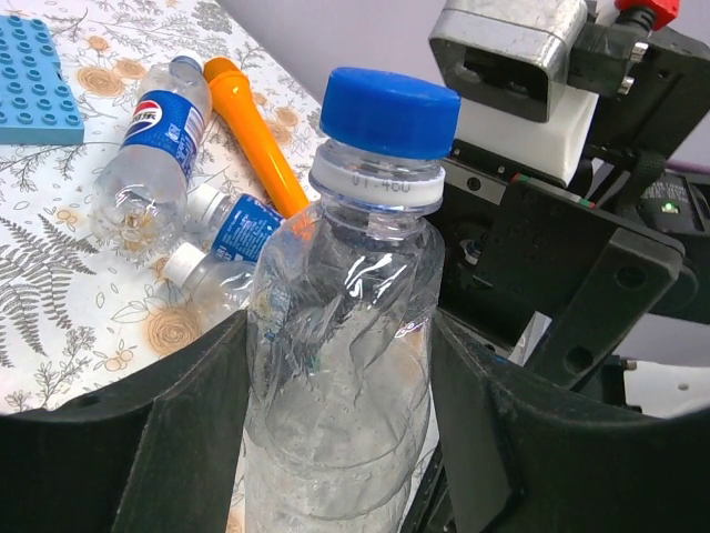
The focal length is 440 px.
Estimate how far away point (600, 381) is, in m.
0.342
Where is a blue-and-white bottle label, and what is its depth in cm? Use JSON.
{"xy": [166, 122], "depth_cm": 34.8}
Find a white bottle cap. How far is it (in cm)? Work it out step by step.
Location: (183, 261)
Edge pixels: (170, 279), (195, 247)
Span in pixels = √((195 − 170)² + (279 − 247)²) = 41 px
Real span ≈ 2.9 cm
Distance from the camera = focal length × real span ÷ span in pixels = 440 × 2.9 ÷ 41 = 31.1 cm
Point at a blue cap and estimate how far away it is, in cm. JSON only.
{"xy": [378, 111], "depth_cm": 8.9}
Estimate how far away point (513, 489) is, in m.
0.073
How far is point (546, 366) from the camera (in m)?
0.154
